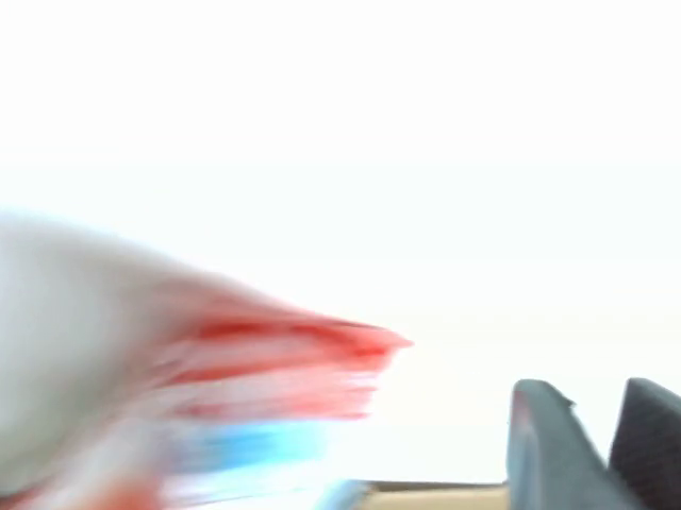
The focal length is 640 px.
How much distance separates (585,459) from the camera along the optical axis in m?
0.084

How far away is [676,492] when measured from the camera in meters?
0.095

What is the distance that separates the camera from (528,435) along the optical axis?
3.86 inches

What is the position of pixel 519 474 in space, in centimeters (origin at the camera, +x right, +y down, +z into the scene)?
(2.9, 3.4, 10.4)

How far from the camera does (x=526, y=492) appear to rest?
0.326 ft

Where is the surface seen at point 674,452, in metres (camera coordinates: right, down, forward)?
(0.050, 0.028, 0.095)

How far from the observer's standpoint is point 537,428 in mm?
92

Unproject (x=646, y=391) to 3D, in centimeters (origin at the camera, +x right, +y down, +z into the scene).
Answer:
(5.0, 2.1, 10.5)

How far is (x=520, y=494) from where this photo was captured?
0.340 feet

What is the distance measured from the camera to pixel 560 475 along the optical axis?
0.080 meters

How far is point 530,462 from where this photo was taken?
96mm

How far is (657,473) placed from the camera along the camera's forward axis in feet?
0.327
